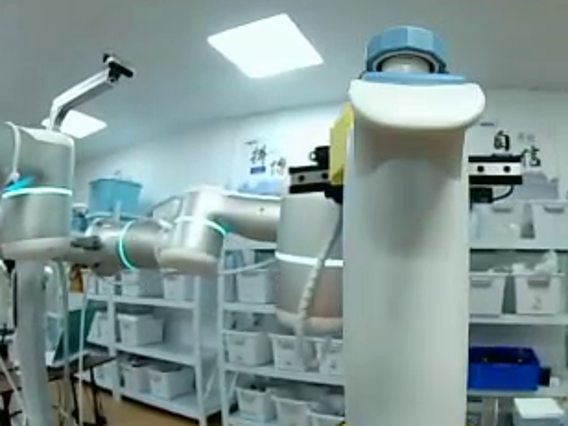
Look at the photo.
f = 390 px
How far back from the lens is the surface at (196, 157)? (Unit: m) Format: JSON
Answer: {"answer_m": 3.8}
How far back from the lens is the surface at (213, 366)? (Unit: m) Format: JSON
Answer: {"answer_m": 3.0}
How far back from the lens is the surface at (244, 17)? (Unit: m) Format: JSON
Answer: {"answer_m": 2.2}
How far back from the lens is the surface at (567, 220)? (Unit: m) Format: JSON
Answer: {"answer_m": 1.7}
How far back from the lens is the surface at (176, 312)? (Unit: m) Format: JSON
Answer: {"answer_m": 3.5}
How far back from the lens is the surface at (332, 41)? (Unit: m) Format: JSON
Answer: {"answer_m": 2.4}
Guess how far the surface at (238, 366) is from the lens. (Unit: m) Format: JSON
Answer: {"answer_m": 2.5}
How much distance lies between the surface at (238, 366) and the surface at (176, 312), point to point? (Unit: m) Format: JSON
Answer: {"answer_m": 1.3}
